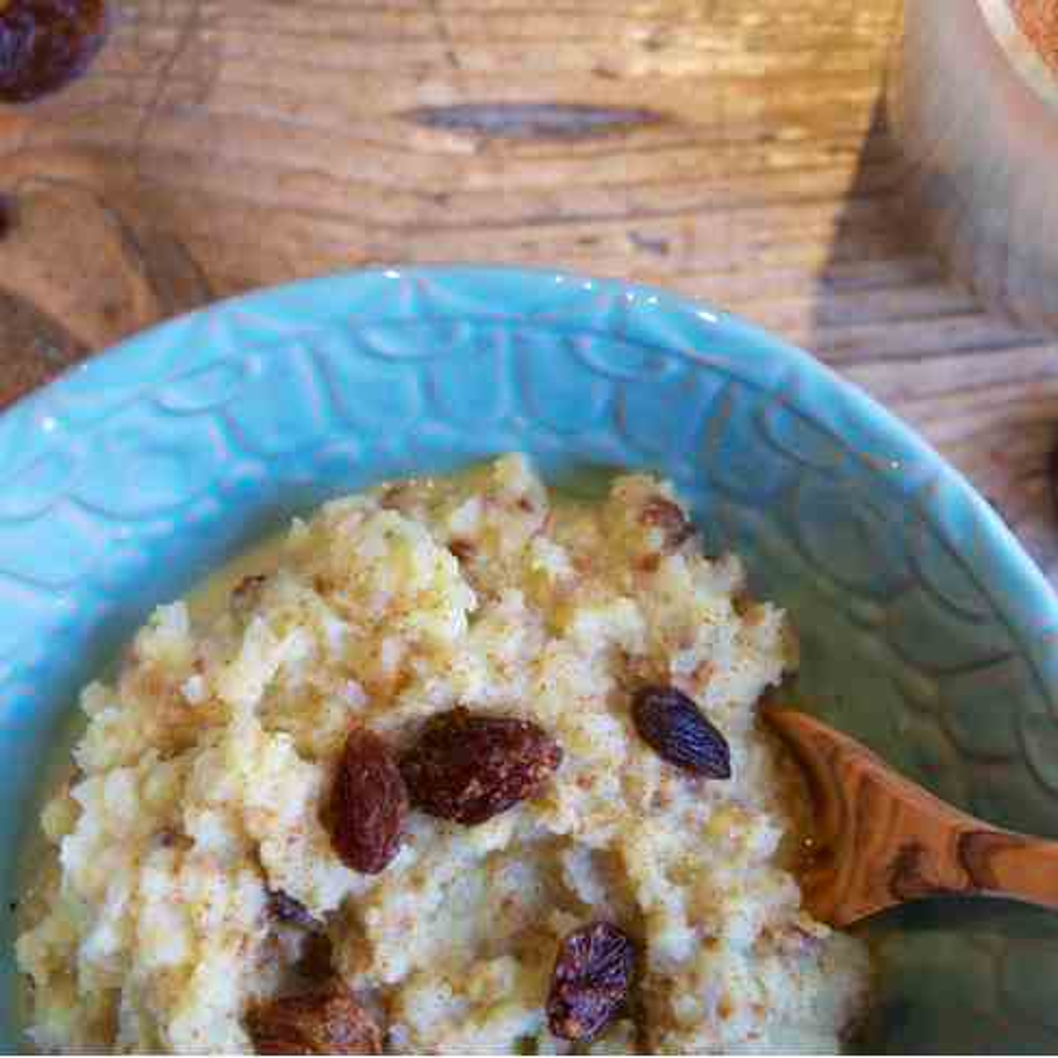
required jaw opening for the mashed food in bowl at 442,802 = 0.10 metres
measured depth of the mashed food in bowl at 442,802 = 0.30 metres
